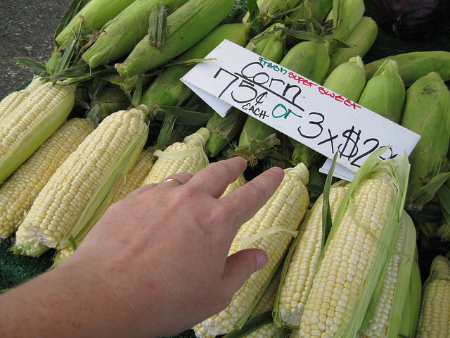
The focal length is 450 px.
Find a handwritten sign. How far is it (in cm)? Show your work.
Location: (295, 105)
Opposite edges: (196, 65), (409, 152)
Size in the image = √((409 − 196)² + (152 − 65)²) = 230 px
Physical size ≈ 23.6 cm
Distance = focal length × physical size ÷ size in the image = 450 × 23.6 ÷ 230 = 46.2 cm
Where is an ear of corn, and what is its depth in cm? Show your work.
Location: (83, 183)
Opposite edges: (24, 253), (145, 107)
Size in the image = √((145 − 24)² + (253 − 107)²) = 190 px
Physical size ≈ 18.0 cm
Distance = focal length × physical size ÷ size in the image = 450 × 18.0 ÷ 190 = 42.6 cm
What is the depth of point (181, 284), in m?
0.262
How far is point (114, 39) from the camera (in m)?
0.484
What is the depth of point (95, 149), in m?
0.438
